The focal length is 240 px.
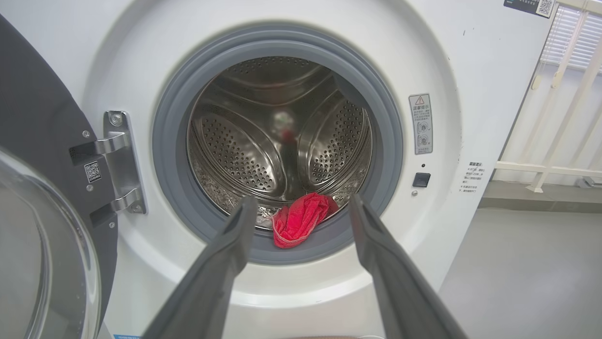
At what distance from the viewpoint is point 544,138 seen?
1256 millimetres

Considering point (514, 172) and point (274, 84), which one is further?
point (514, 172)

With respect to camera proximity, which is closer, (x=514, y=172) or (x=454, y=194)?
(x=454, y=194)

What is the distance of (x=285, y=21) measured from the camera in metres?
0.239

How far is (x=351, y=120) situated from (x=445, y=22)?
33.8 cm

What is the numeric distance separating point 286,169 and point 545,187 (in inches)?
64.47

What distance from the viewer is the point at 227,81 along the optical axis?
0.555 m

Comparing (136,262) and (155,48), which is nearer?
(155,48)

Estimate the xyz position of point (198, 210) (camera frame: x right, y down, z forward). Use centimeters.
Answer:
(-14.7, 6.0, 33.9)

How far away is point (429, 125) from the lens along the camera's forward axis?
30.0cm

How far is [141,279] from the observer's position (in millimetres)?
348

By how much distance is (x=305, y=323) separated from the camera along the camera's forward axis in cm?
41.3

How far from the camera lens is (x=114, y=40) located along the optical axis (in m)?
0.225

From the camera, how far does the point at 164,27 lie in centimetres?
23.2

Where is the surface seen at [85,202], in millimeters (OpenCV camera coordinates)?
(-218, 34, 231)

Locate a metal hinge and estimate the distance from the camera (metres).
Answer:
(121, 161), 0.279 metres

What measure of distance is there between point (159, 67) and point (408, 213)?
37.8cm

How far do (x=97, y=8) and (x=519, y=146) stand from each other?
5.963 feet
